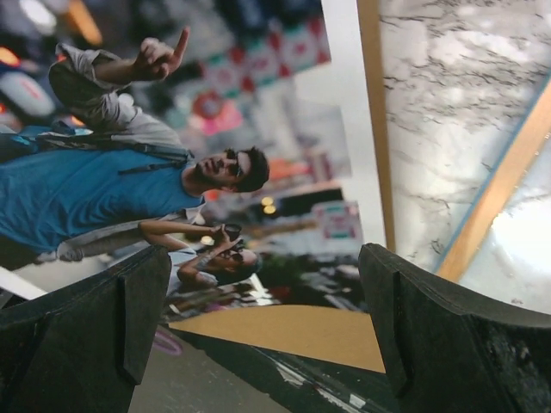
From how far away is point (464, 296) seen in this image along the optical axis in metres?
0.086

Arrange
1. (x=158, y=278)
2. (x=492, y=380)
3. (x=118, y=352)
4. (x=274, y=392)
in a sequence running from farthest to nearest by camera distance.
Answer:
(x=274, y=392)
(x=158, y=278)
(x=118, y=352)
(x=492, y=380)

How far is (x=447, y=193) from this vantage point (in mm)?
259

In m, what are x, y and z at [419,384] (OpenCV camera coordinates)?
(0.038, 0.048, 0.091)

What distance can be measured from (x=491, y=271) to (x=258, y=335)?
0.810 feet

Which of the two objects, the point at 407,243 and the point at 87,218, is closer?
the point at 87,218

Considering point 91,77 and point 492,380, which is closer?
point 492,380

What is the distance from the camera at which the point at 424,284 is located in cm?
9.4

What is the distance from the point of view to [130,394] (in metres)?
0.109

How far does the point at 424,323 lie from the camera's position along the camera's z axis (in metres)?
0.087

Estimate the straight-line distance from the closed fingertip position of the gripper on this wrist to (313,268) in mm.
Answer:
169

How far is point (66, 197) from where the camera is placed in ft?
0.790

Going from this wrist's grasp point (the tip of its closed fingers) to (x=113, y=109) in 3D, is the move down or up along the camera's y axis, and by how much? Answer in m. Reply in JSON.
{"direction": "up", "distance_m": 0.079}

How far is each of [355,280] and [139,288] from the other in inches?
8.97

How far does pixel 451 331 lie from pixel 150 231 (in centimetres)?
24.3

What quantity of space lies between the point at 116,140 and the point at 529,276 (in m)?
0.308

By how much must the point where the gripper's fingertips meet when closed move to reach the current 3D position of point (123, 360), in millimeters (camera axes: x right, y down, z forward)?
(-42, 28, -45)

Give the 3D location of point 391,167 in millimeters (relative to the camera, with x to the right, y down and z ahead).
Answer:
(91, -33, 272)

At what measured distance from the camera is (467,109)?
0.237 meters

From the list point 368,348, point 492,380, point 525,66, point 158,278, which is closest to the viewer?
point 492,380

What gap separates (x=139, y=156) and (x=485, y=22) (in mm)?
245

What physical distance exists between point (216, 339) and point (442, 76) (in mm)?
379

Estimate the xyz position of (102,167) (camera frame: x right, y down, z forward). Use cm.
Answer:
(-11.9, -2.8, 22.9)

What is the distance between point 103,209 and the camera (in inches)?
9.89

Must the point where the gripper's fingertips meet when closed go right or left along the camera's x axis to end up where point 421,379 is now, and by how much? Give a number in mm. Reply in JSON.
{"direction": "right", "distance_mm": 44}

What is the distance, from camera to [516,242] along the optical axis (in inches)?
9.67
